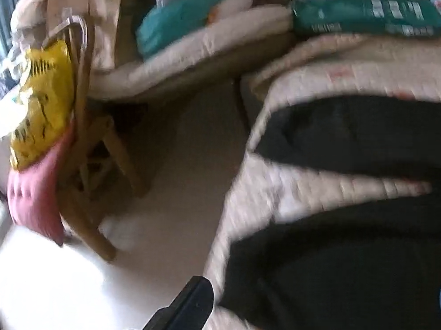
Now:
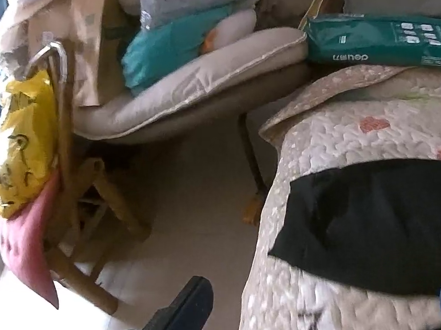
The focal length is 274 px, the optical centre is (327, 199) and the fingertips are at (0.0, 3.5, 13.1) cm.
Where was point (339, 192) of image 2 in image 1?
[306, 113]
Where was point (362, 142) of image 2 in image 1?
[330, 86]
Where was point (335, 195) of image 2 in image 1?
[303, 116]
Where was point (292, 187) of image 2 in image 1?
[272, 115]
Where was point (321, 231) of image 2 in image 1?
[290, 136]
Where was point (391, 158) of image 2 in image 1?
[352, 94]
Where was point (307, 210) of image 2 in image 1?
[280, 125]
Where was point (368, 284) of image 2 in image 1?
[322, 166]
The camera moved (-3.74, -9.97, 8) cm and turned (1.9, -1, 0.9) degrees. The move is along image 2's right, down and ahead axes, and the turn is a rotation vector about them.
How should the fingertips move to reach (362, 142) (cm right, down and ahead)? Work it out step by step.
Match in image 1: (330, 86)
Lens distortion: too large to triangulate
Estimated depth ≈ 35.2 cm
Right of the camera ≈ 4.7 cm
Down from the camera ≈ -7.4 cm
Offset = (right, down, depth) − fingertips = (4.7, -7.4, 35.2) − (0.0, 3.5, 13.1) = (4.7, -10.9, 22.1) cm
Between the fingers? no
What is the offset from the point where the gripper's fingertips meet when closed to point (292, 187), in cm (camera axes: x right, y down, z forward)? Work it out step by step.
Match in image 1: (272, 115)
Lens distortion: too large to triangulate
Estimated depth ≈ 30.3 cm
Right of the camera = (x − centre x) × depth / focal length = (292 − 327) × 30.3 / 274 = -3.9 cm
Down from the camera = (y − centre y) × depth / focal length = (187 − 199) × 30.3 / 274 = -1.3 cm
Offset = (right, down, depth) − fingertips = (-3.9, -1.3, 30.3) − (0.0, 3.5, 13.1) = (-3.9, -4.8, 17.2) cm
Between the fingers? no
